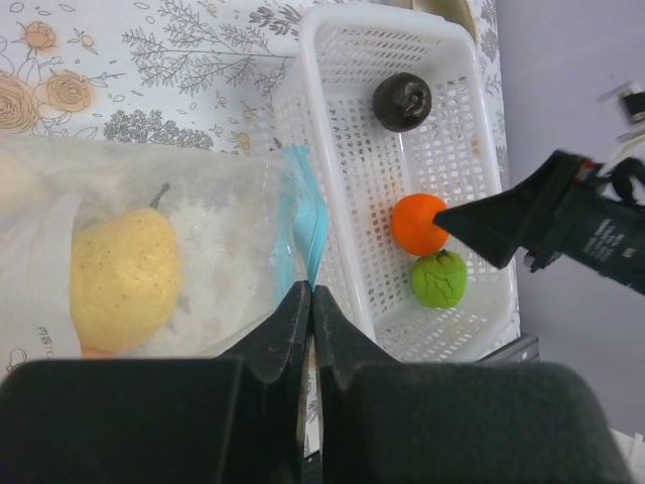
Need to know how much deeper the dark plum at (401,101) is than the yellow lemon at (123,277). Reply in plain English.
Compared with the yellow lemon at (123,277), the dark plum at (401,101) is farther from the lens by 0.20 metres.

Give me the range from the camera to pixel (184,353). Reply in plain English.
Pixel (184,353) has a depth from the camera of 0.33 metres.

pixel (615,67) or pixel (282,338) nearer to camera
Reply in plain English.
Weighing pixel (615,67) against pixel (282,338) for camera distance, the nearer is pixel (282,338).

In this picture, how far from the camera is pixel (81,127)? Reply in plain English.
The depth of pixel (81,127) is 0.28 metres.

What's the as-the-crow-flies distance from the dark plum at (401,101) to the yellow lemon at (123,277)? Reply in plain English.
The segment joining the dark plum at (401,101) and the yellow lemon at (123,277) has a length of 0.34 metres.

Which of pixel (408,291) and pixel (586,123) is at the greater distance from the camera? Reply in plain English.
Measured from the camera, the farther of pixel (408,291) and pixel (586,123) is pixel (586,123).

